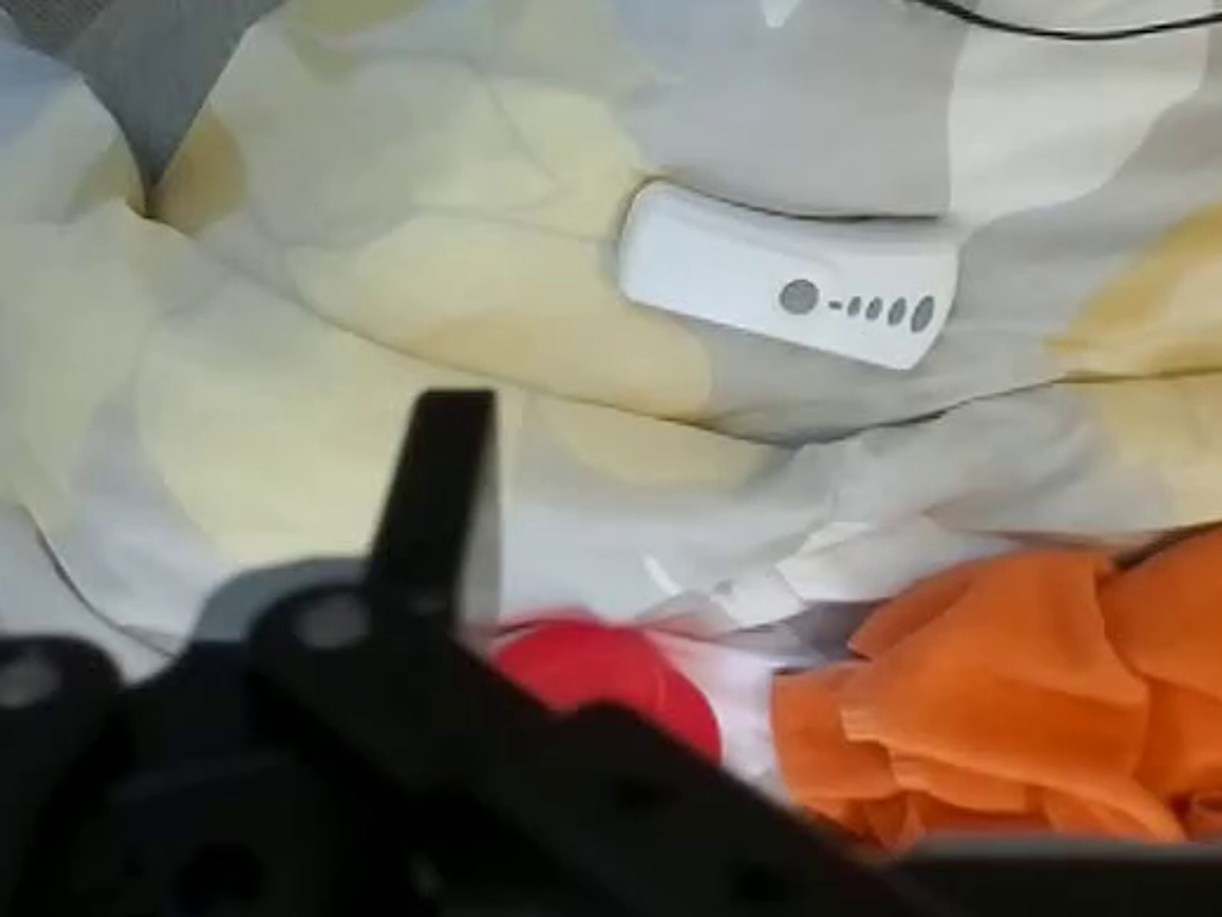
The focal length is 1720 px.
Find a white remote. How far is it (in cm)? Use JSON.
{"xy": [818, 285], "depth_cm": 66.1}
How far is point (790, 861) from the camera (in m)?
0.086
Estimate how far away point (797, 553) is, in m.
0.730
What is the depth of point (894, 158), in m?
0.648
